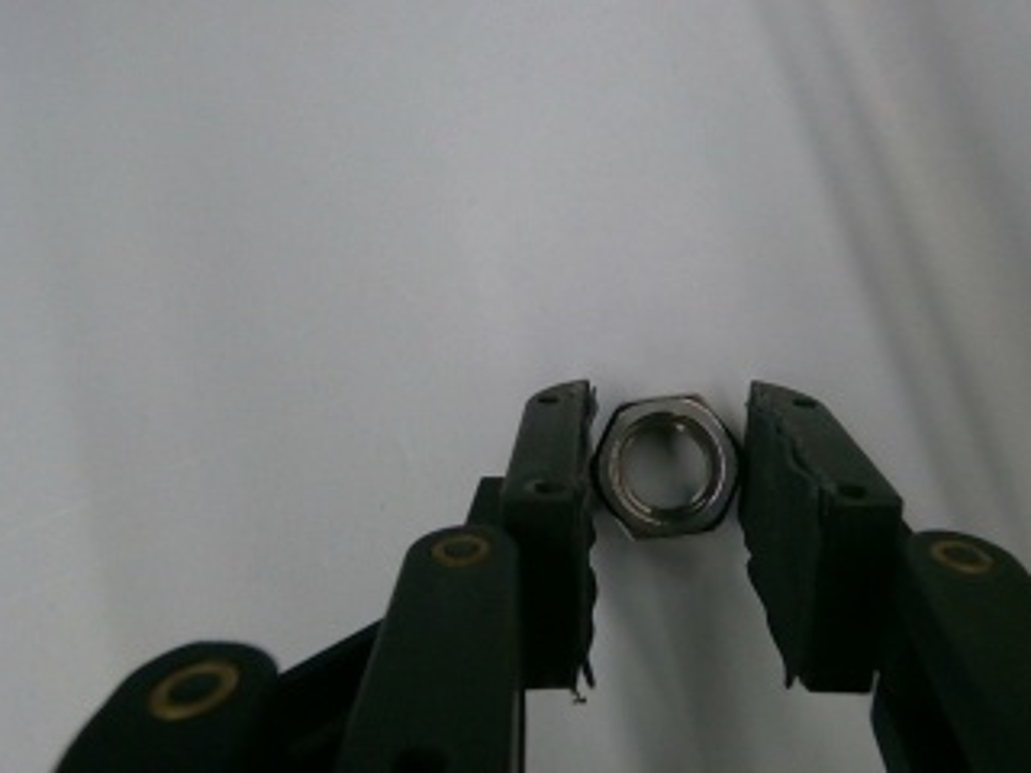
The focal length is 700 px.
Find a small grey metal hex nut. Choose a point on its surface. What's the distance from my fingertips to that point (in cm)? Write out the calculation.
Where the fingertips would meet: pixel (653, 427), depth ≈ 11.2 cm
Small grey metal hex nut: pixel (681, 413), depth ≈ 9.0 cm
Ahead = object depth − fingertip depth = 9.0 − 11.2 = -2.2 cm
Right of the fingertips ≈ 0.2 cm
Down from the fingertips ≈ -0.3 cm
Straight-line distance = √(ahead² + right² + down²) = √((-2.2)² + 0.2² + (-0.3)²) = 2.2 cm
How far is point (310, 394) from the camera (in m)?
0.121
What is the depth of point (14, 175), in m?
0.130
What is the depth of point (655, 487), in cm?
9.4
